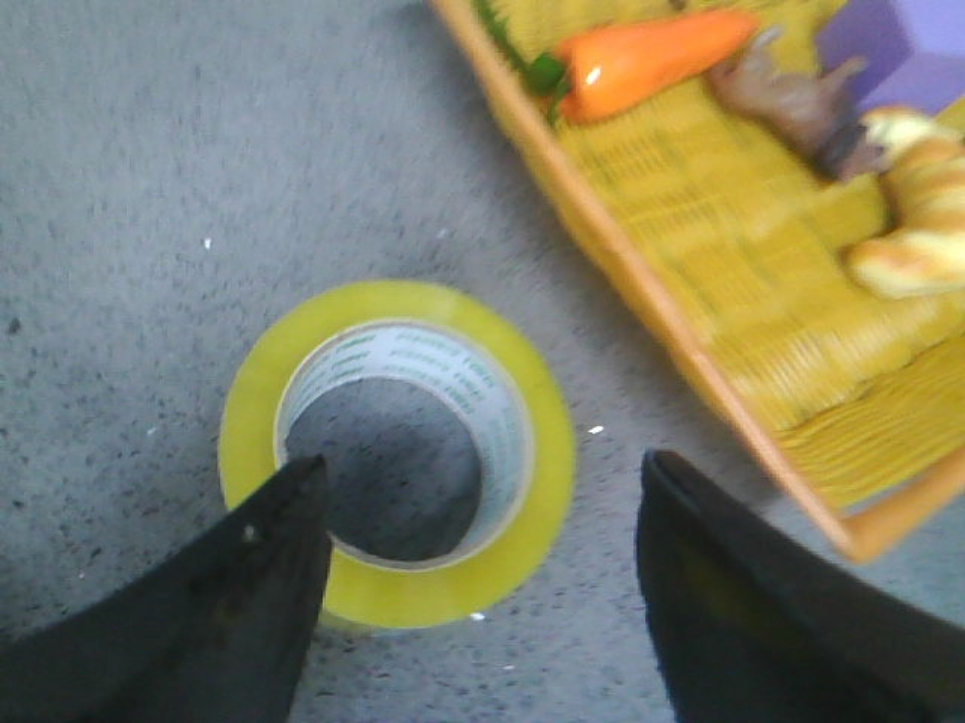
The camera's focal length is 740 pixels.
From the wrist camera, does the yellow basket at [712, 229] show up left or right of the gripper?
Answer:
right
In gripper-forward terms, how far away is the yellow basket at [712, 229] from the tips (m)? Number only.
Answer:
0.249
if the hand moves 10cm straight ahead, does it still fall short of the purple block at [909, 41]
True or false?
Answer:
True.
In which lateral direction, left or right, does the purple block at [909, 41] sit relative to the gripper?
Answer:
right
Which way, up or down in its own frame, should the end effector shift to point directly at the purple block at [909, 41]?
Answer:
up
